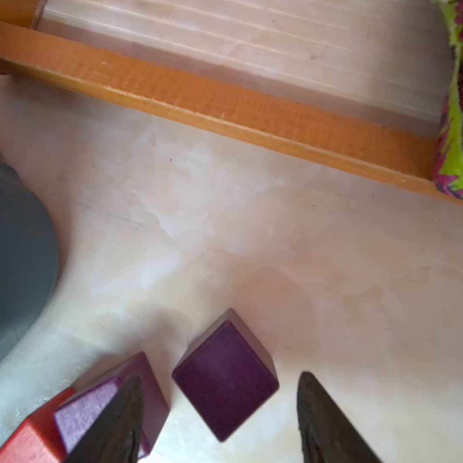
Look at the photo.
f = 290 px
The shallow teal plastic bin seen at (1,237), when compared with the purple cube seen at (225,377) in the photo, sits on the left.
The vertical direction in the image that takes the gripper away from the shallow teal plastic bin seen at (1,237) is down.
Toward the shallow teal plastic bin seen at (1,237), the purple cube seen at (225,377) must move in the image in this vertical direction: up.
